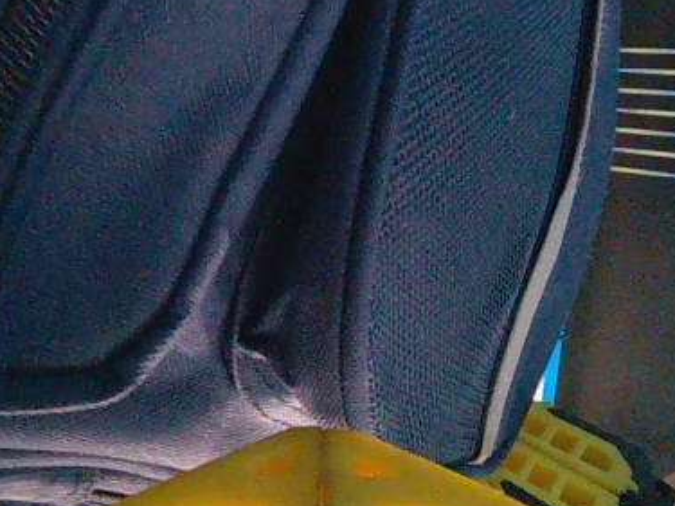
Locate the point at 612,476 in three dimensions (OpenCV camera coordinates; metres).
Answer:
(0.092, 0.074, 0.240)

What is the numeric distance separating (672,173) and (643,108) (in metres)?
0.07

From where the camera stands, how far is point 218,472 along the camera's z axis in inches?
3.07

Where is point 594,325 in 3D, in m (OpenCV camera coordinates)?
(0.256, 0.071, 0.712)

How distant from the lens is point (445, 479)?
7.7 centimetres

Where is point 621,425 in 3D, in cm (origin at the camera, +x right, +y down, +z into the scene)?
(28.2, 17.1, 71.4)

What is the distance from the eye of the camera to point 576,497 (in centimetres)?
23.4

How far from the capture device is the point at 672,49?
2.077 feet

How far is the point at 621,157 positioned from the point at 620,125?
0.03 m

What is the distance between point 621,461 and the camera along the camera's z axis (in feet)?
0.81

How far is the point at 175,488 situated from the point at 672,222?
0.67 meters

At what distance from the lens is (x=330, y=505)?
7.1 centimetres

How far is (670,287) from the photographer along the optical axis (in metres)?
0.67

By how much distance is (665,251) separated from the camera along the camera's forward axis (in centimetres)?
66.5

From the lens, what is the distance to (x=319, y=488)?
0.07 metres
